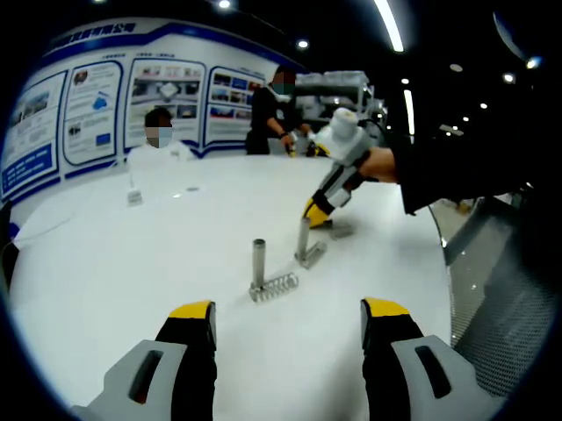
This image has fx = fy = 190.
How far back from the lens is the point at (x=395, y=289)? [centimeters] Estimated at 19.1 cm.
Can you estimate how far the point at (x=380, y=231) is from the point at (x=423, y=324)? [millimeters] Roughly 224 mm.
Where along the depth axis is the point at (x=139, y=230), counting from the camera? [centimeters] Close to 24.7 cm.
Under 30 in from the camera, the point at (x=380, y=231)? Yes
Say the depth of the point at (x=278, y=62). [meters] It's about 2.262 m away.
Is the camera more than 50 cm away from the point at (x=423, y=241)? No
